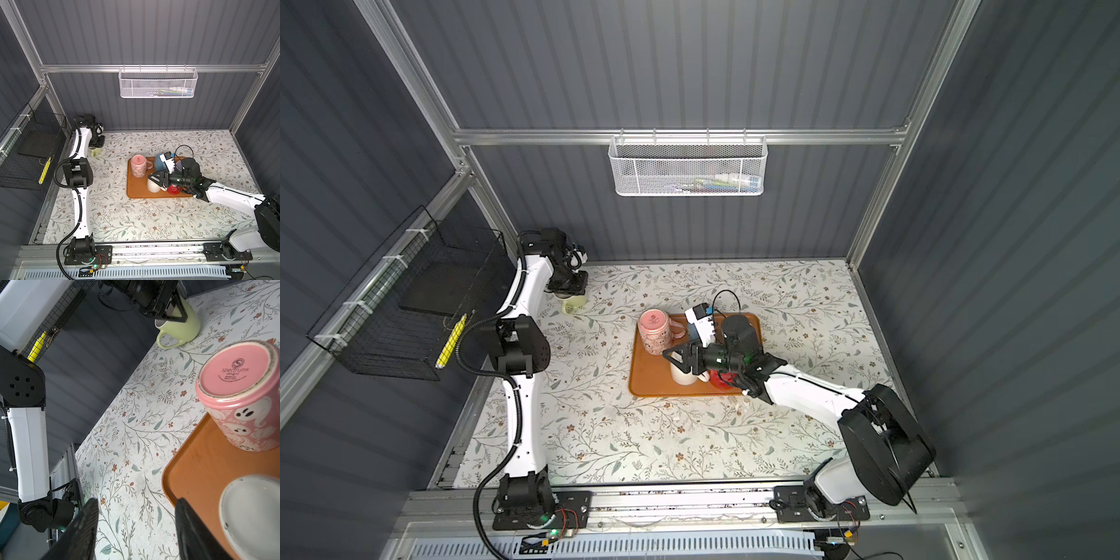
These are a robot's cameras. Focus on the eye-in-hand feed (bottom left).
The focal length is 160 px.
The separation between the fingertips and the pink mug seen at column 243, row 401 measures 13.3 cm.
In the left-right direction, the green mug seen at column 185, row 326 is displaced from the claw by 13.1 cm right.
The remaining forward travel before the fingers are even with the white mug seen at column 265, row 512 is 0.9 cm.
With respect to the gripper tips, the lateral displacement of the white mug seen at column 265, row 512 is 9.4 cm right.
